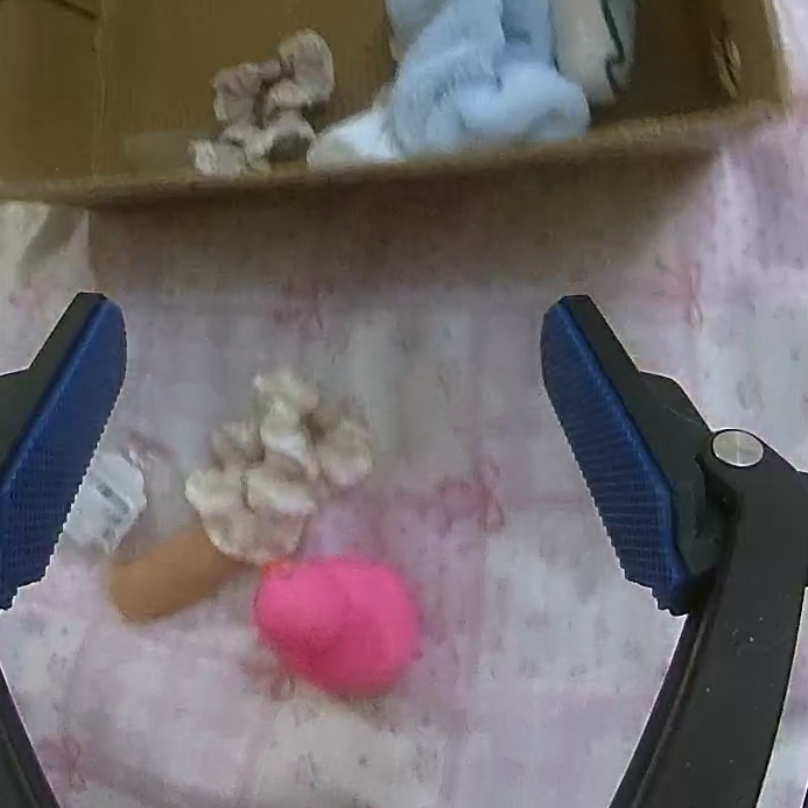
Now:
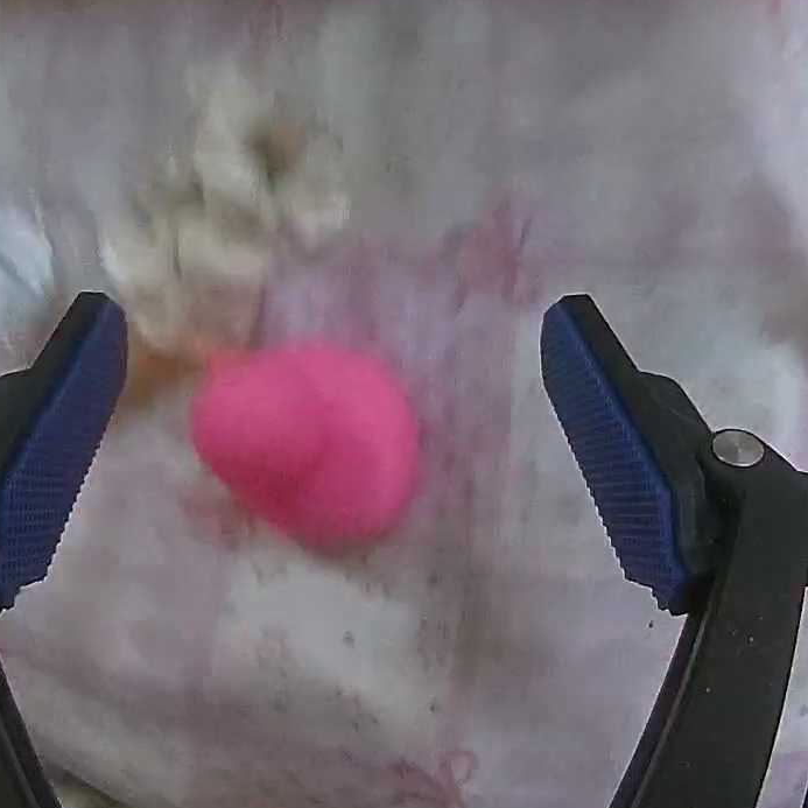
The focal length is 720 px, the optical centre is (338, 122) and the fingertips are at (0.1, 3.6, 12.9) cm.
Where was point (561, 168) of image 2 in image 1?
[523, 437]
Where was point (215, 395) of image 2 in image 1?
[268, 587]
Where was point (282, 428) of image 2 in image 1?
[317, 609]
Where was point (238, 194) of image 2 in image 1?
[291, 452]
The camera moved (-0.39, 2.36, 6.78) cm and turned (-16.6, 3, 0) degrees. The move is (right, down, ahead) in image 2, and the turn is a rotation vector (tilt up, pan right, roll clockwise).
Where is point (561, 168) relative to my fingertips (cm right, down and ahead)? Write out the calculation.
Same point in image 1: (523, 437)
Lens distortion: too large to triangulate
Depth: about 14.8 cm
Right of the camera: about 4.8 cm
Down from the camera: about 1.0 cm
From the fingertips = (right, down, depth) - fingertips = (4.8, 1.0, 14.8) - (0.1, 3.6, 12.9) = (4.7, -2.6, 1.9) cm
If I closed now, would that point be between the fingertips? no
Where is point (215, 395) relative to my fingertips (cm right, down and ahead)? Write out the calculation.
Same point in image 1: (268, 587)
Lens distortion: too large to triangulate
Depth: about 13.4 cm
Right of the camera: about -2.4 cm
Down from the camera: about 5.4 cm
From the fingertips = (right, down, depth) - fingertips = (-2.4, 5.4, 13.4) - (0.1, 3.6, 12.9) = (-2.5, 1.8, 0.5) cm
If I closed now, would that point be between the fingertips? no
